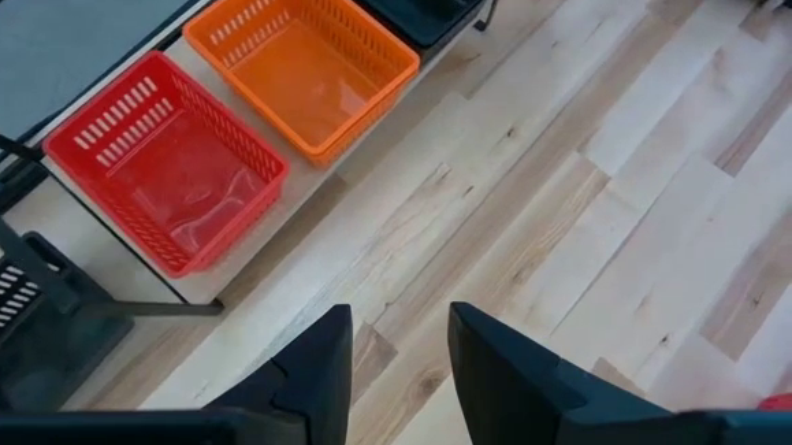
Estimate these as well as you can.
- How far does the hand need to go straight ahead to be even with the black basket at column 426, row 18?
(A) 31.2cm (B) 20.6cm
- A
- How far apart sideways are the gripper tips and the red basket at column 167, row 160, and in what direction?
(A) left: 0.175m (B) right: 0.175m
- A
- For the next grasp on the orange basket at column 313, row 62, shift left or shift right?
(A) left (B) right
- A
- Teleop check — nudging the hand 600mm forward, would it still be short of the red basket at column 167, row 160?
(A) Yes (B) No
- B
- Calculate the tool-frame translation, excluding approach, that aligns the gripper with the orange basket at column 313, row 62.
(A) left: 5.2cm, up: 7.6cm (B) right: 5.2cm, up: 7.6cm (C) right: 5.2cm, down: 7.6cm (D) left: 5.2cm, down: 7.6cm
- A
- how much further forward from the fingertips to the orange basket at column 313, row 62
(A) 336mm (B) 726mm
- A
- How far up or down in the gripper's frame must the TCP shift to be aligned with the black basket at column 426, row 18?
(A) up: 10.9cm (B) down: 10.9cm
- A
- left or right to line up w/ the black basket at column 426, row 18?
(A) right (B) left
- A
